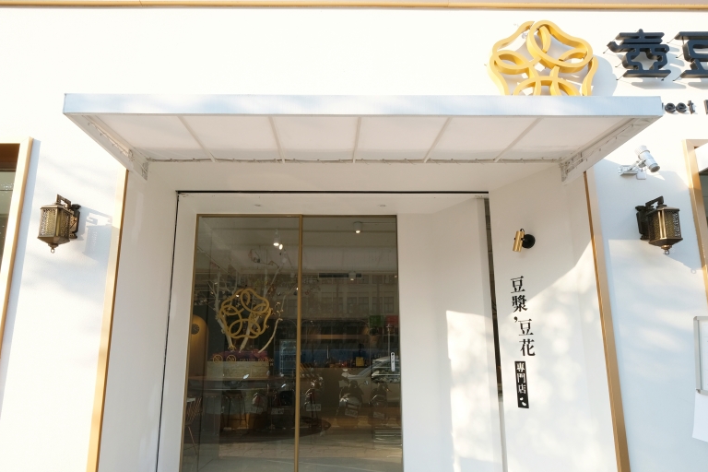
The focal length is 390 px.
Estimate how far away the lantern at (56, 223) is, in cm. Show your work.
Endpoints: (57, 194), (57, 246)
Physical span: about 35.6 cm
Span in the image = 246 - 194 = 52 px
Distance from the camera = focal length * physical span / span in the image = 390 * 35.6 / 52 = 267.0 cm
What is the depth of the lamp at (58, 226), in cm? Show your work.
Endpoints: (57, 194), (57, 246)
Physical span: about 35.6 cm
Span in the image = 246 - 194 = 52 px
Distance from the camera = focal length * physical span / span in the image = 390 * 35.6 / 52 = 267.0 cm
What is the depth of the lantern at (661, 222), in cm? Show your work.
Endpoints: (662, 196), (663, 249)
Physical span: about 36.6 cm
Span in the image = sqrt((663 - 662)^2 + (249 - 196)^2) = 53 px
Distance from the camera = focal length * physical span / span in the image = 390 * 36.6 / 53 = 269.3 cm
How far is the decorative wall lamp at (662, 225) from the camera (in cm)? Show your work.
Endpoints: (662, 196), (662, 249)
Physical span: about 36.3 cm
Span in the image = 249 - 196 = 53 px
Distance from the camera = focal length * physical span / span in the image = 390 * 36.3 / 53 = 267.1 cm
